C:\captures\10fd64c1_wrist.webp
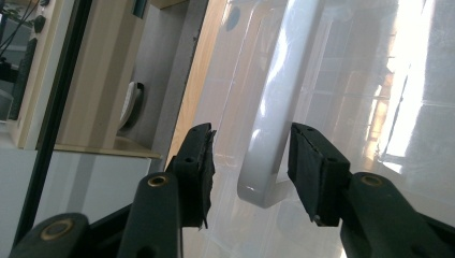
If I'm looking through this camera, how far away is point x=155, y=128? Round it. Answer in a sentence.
By my estimate, point x=155, y=128 is 1.7 m from the camera.
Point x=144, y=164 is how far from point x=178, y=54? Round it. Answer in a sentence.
distance from point x=178, y=54 to point x=144, y=164 is roughly 0.8 m
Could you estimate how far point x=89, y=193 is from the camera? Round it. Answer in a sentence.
In camera coordinates, point x=89, y=193 has a depth of 1.3 m.
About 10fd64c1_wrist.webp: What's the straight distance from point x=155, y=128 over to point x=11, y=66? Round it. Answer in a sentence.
Measured in 3D, the distance from point x=155, y=128 to point x=11, y=66 is 1.0 m.
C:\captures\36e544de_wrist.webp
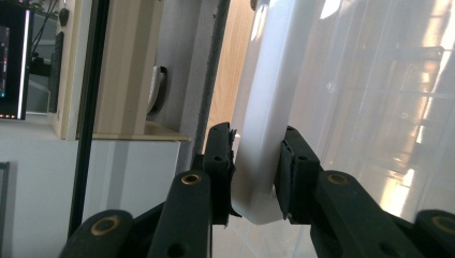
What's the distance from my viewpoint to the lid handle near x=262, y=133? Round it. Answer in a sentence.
The lid handle near x=262, y=133 appears at a camera distance of 0.1 m.
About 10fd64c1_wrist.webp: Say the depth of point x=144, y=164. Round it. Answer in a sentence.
By my estimate, point x=144, y=164 is 1.5 m from the camera.
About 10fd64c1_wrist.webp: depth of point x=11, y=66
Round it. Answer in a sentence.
Along the camera's viewing axis, point x=11, y=66 is 1.5 m out.
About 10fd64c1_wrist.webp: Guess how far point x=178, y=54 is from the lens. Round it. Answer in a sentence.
The image puts point x=178, y=54 at a depth of 1.7 m.
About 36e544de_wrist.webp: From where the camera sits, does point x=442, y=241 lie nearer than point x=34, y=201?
Yes.
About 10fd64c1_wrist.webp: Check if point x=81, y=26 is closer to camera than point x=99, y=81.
Yes.
